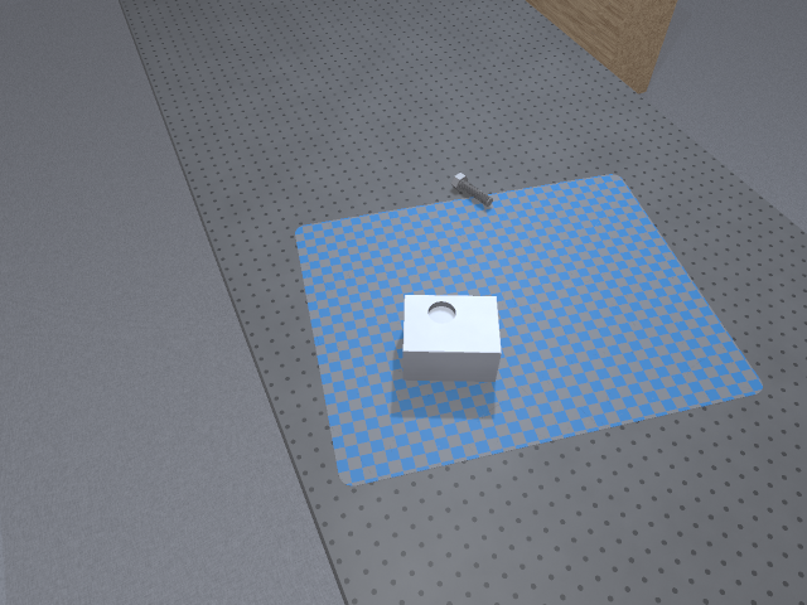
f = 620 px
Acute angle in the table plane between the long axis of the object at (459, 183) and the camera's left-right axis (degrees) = 47 degrees
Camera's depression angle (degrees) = 52 degrees
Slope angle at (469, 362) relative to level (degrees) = 90 degrees
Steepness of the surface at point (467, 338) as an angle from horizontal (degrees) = 0 degrees
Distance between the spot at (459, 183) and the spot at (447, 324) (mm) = 209 mm
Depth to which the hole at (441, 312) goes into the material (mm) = 7 mm
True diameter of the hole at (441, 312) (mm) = 23 mm
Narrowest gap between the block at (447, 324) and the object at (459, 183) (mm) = 147 mm
